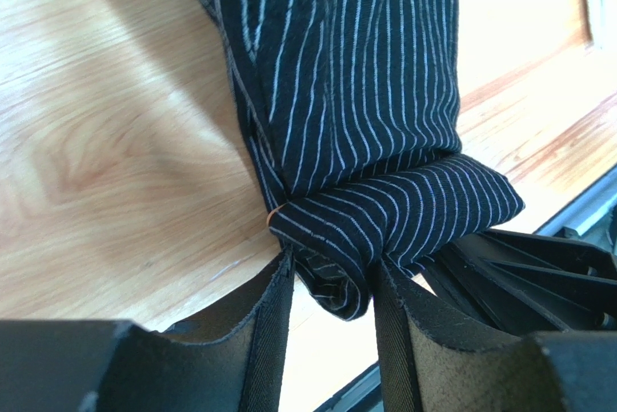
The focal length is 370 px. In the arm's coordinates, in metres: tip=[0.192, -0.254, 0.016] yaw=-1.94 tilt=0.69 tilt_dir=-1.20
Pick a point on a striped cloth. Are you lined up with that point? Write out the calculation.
Striped cloth: at (343, 63)
Where the gripper would land if lowered vertically: (332, 256)
Gap right in the image ≈ 0.004 m
Gap up in the image ≈ 0.072 m
Image right, in the arm's axes = (cos(yaw), sin(yaw)) = (cos(-1.94), sin(-1.94)) = (-0.361, -0.933)
Image up, in the arm's axes = (-sin(yaw), cos(yaw)) = (0.933, -0.361)
Move = gap right × image right + gap up × image up = 0.004 × (-0.361, -0.933) + 0.072 × (0.933, -0.361) = (0.066, -0.030) m
New position = tip + move = (0.192, -0.254) + (0.066, -0.030) = (0.258, -0.284) m
Distance to move = √(0.066² + (-0.030)²) = 0.072 m
Lined up (within 0.02 m)? 0.072 ≥ 0.02, so no
